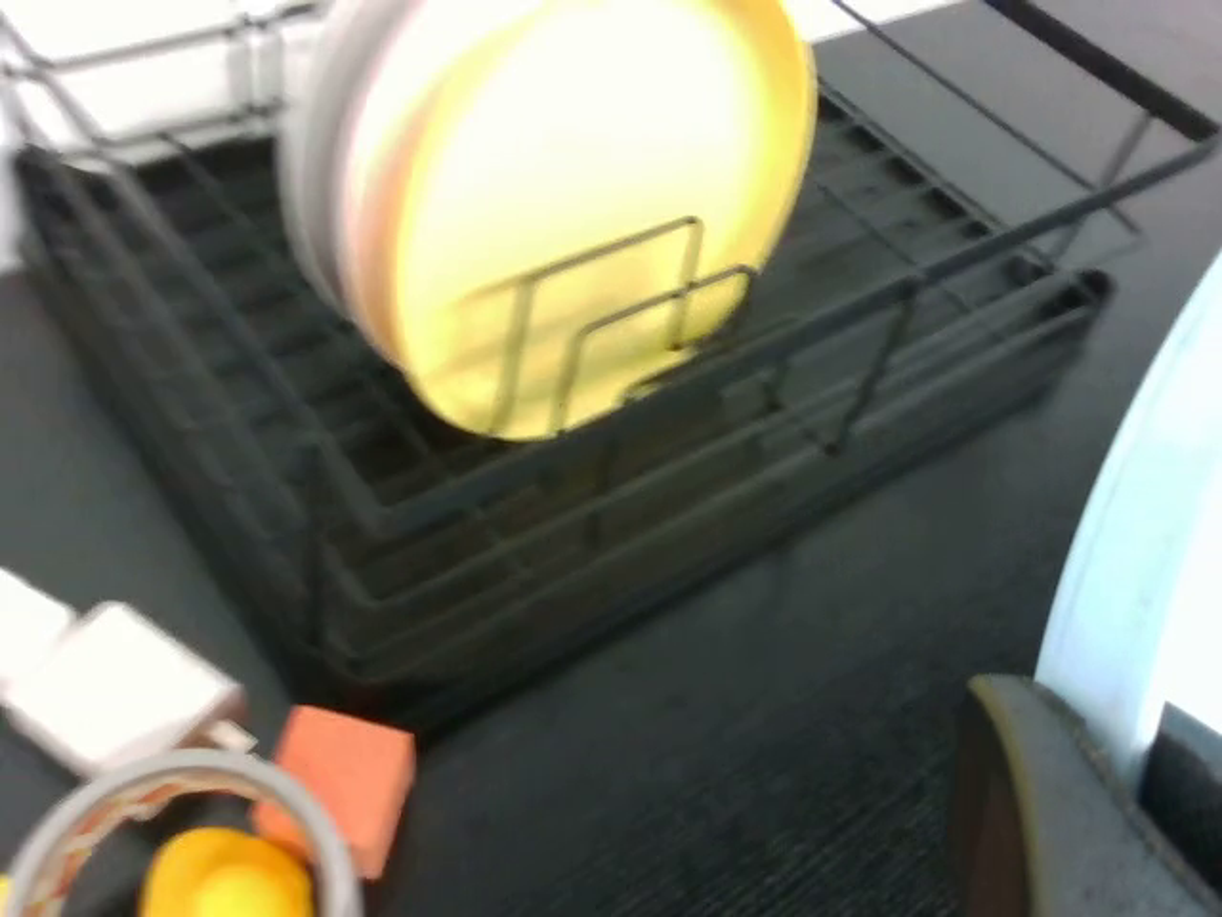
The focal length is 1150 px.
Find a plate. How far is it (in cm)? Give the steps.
Position in the image: (608, 119)
Edge pixels: (394, 333), (807, 47)
Size in pixels = √((807 − 394)² + (333 − 47)²) = 502 px
Physical size ≈ 19.2 cm
Distance = focal length × physical size / size in pixels = 1150 × 19.2 / 502 = 44.0 cm
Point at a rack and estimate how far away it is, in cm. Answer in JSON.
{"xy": [417, 564], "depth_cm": 44.7}
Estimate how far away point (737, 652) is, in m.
0.45
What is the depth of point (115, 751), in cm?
35.9
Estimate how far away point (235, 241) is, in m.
0.55
